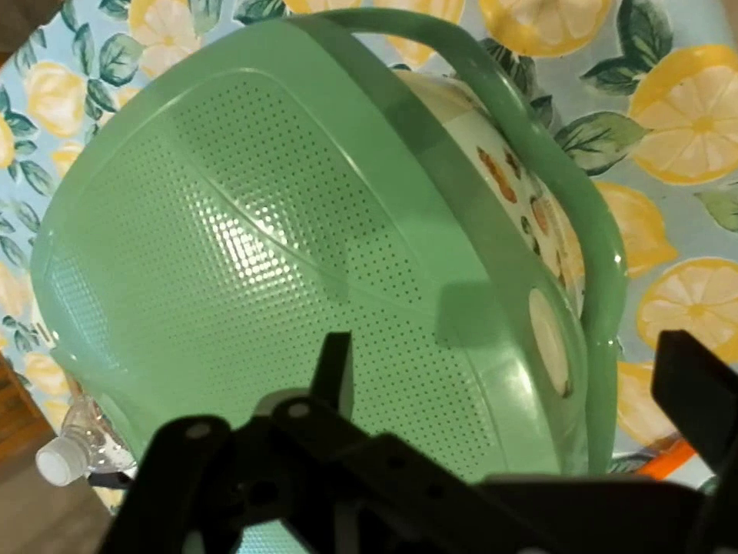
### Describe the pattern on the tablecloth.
It has yellow lemons and green leaves on a light blue-grey background.

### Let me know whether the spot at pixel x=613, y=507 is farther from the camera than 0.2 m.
No

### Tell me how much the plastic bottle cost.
I can't tell the bottle's price from the photo.

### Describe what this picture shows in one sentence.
A green plastic basket-like container with a handle sits on a lemon-print tablecloth near a clear plastic bottle with a white cap, with black gripper parts in the foreground.

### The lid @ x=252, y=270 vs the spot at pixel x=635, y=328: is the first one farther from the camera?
No

